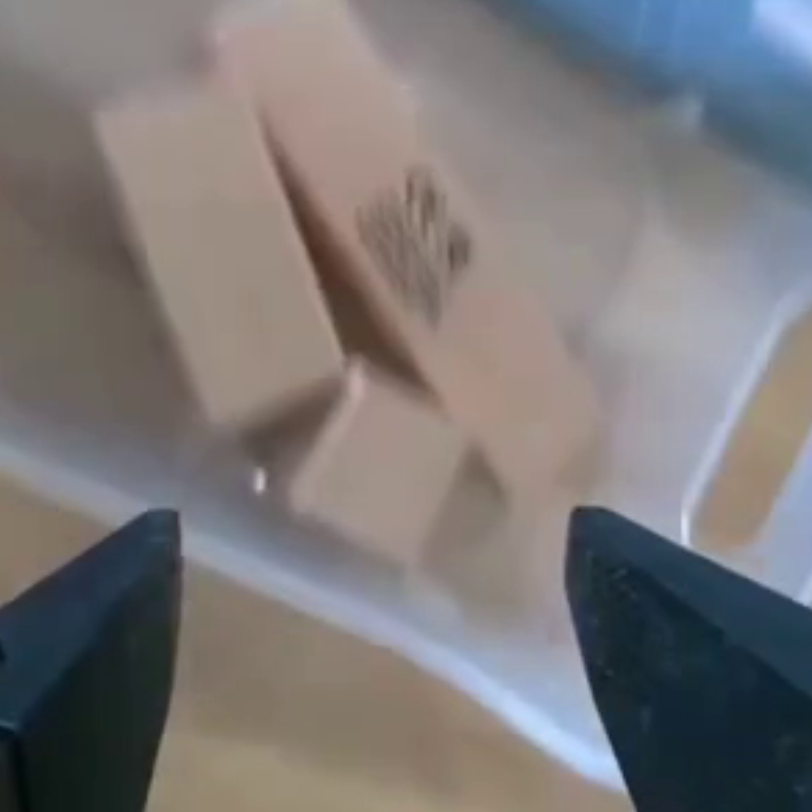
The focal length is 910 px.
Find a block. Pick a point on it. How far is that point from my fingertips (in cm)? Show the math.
Where the fingertips would meet: at (385, 546), depth ≈ 10.9 cm
Block: at (401, 226), depth ≈ 19.3 cm
Ahead = object depth − fingertip depth = 19.3 − 10.9 = 8.4 cm
Right of the fingertips ≈ 1.2 cm
Down from the fingertips ≈ -5.4 cm
Total distance = √(ahead² + right² + down²) = √(8.4² + 1.2² + (-5.4)²) = 10.1 cm
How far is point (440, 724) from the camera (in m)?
0.231
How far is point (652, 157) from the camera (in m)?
0.225
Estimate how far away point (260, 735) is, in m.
0.219
